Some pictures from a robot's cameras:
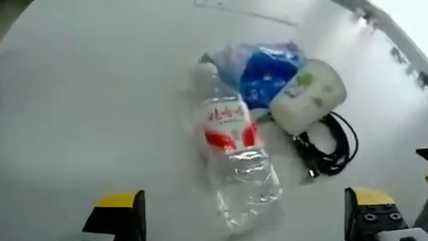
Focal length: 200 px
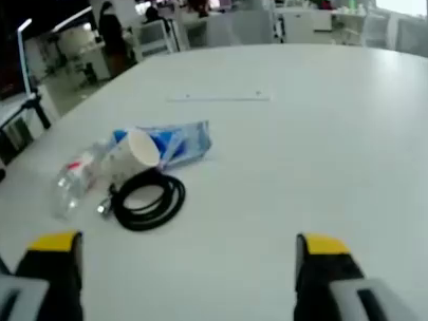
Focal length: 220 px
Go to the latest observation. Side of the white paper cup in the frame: left.
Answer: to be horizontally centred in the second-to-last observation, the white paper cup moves left.
